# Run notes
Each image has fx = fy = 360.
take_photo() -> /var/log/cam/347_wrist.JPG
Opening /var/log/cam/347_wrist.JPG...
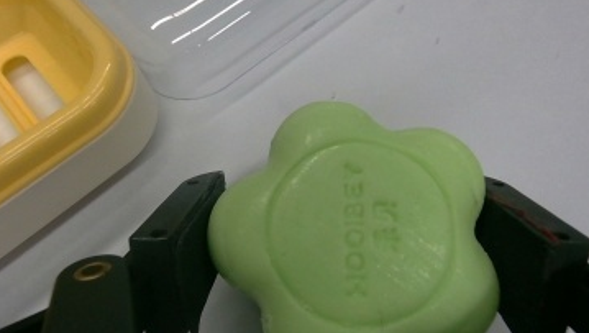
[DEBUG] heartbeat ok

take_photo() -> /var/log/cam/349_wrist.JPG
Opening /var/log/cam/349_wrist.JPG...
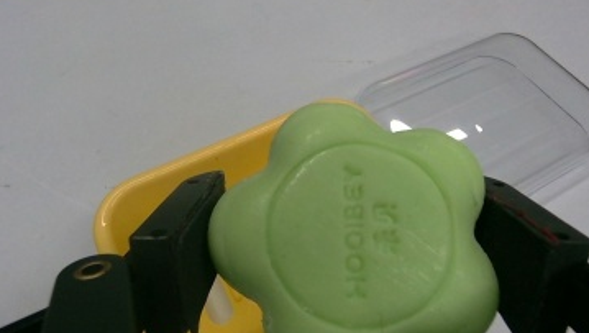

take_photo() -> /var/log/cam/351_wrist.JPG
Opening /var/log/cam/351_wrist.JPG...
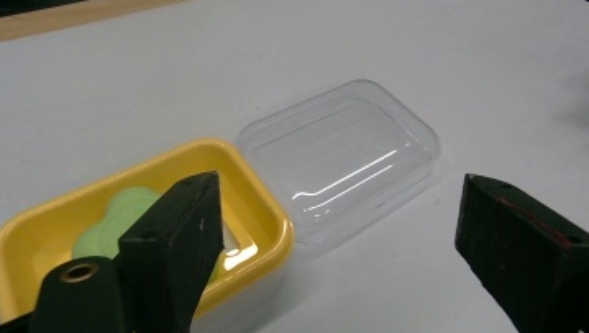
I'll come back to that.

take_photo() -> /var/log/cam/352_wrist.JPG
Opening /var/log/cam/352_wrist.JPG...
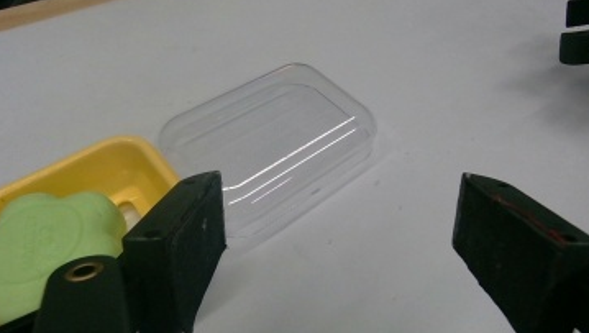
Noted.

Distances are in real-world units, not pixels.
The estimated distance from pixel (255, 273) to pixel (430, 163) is 7.6 inches.
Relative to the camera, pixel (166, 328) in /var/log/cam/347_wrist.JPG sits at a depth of 2.9 inches.
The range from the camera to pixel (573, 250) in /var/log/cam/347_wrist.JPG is 2.6 inches.
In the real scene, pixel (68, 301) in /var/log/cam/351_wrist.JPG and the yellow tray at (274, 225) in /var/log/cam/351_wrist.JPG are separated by 9.1 inches, point to point.
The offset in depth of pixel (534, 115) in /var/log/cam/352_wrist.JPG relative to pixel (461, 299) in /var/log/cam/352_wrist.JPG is 4.4 inches.
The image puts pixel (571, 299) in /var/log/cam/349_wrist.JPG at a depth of 2.7 inches.
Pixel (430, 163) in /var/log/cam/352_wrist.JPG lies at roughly 13.2 inches from the camera.
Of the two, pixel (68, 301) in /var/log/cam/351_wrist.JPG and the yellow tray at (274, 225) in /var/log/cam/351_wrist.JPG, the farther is the yellow tray at (274, 225) in /var/log/cam/351_wrist.JPG.
